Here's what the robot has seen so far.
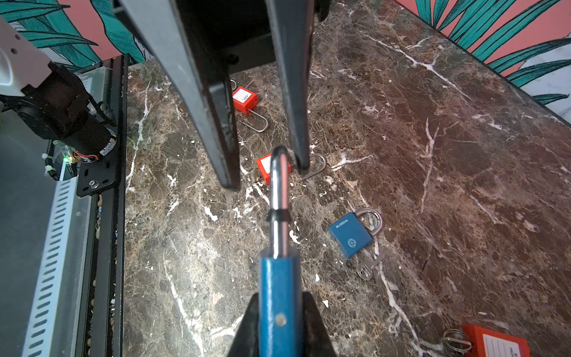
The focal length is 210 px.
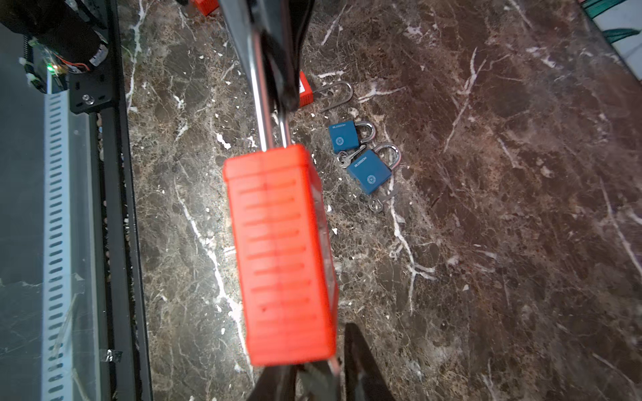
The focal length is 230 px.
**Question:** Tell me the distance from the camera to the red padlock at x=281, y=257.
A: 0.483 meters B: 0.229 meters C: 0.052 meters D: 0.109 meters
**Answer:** C

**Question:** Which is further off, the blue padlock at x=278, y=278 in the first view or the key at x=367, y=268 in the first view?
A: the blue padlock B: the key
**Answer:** B

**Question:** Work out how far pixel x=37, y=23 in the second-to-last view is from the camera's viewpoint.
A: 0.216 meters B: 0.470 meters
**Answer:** B

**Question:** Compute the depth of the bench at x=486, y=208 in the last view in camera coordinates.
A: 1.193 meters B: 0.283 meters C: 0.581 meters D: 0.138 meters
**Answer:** B

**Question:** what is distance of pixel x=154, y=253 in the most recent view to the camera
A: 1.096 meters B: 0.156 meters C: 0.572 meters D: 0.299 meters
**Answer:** D

